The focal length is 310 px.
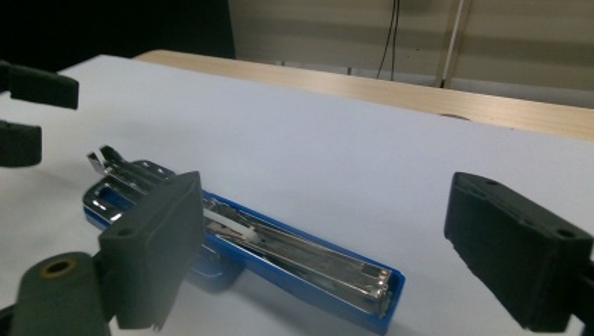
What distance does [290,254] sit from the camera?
13.7 centimetres

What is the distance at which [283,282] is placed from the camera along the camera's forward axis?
5.43 inches

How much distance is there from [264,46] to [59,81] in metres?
1.44

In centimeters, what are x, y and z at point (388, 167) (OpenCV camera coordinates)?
(7.0, 0.0, 23.0)

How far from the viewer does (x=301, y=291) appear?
13.3 centimetres

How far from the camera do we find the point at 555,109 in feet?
1.02

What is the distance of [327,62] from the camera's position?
1.46 metres

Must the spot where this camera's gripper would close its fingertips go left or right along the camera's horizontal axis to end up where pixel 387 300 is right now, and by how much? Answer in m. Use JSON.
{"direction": "right", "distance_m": 0.026}

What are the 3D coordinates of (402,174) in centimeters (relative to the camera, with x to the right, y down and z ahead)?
(7.8, 0.5, 22.2)

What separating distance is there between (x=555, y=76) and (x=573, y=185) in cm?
127.5

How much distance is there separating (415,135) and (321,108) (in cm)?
9.6

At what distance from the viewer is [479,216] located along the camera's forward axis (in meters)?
0.08

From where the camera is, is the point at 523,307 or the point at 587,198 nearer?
the point at 523,307

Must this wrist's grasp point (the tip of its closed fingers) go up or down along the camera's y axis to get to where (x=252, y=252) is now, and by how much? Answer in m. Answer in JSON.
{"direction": "down", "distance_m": 0.034}

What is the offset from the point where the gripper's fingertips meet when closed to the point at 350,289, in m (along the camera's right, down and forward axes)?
(0.012, 0.041, 0.006)

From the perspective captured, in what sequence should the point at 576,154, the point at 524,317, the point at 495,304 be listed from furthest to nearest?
the point at 576,154 > the point at 495,304 > the point at 524,317

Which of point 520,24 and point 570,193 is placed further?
point 520,24

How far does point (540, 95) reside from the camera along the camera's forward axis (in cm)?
119.4

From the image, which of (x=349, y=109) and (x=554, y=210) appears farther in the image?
(x=349, y=109)

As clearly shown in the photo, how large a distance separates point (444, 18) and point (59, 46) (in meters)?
1.27

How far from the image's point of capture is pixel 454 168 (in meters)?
0.22

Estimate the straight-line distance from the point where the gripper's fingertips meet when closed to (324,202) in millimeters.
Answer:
97

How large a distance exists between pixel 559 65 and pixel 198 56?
1291 millimetres

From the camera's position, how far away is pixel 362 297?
4.57 inches

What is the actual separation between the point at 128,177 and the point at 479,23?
4.425 ft

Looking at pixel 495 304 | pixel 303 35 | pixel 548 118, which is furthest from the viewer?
pixel 303 35

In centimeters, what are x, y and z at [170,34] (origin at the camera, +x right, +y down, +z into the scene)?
(-41.6, -43.9, 99.8)
